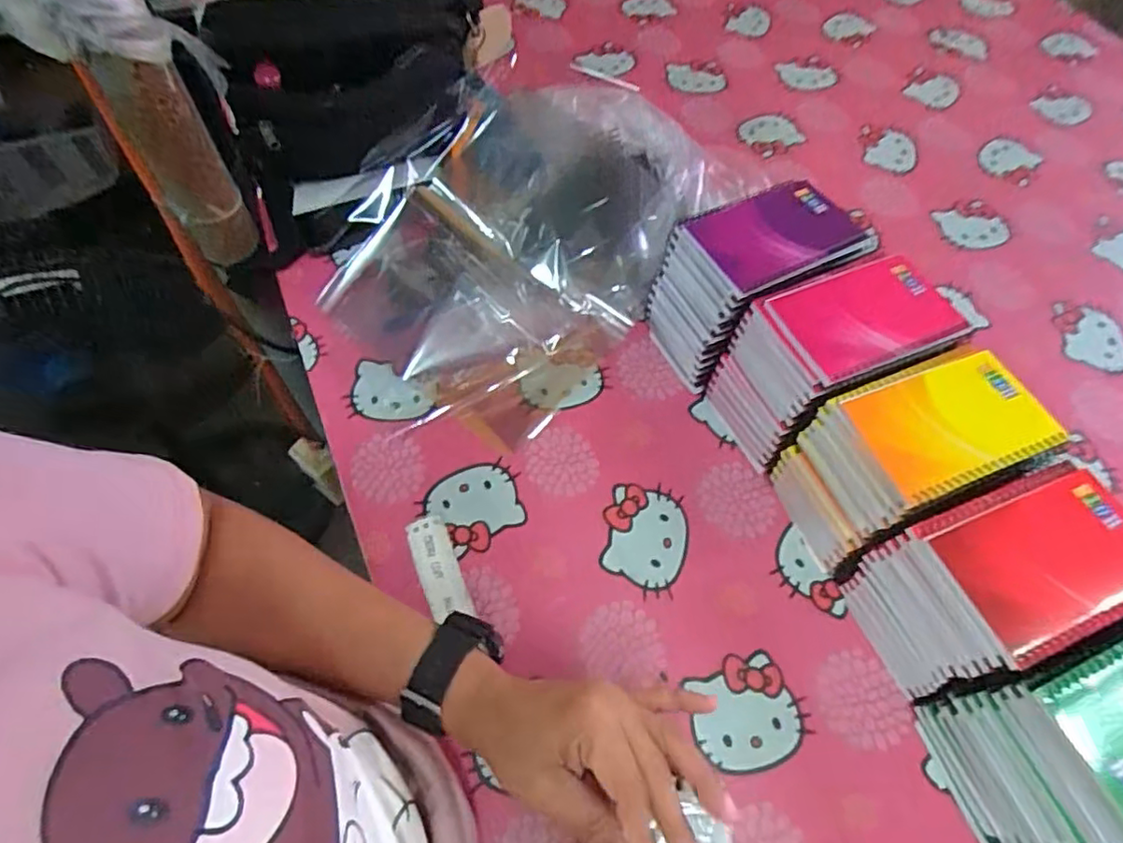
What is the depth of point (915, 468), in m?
0.43
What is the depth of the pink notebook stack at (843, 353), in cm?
52.2
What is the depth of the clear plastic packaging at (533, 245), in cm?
62.9
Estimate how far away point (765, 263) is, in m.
0.51
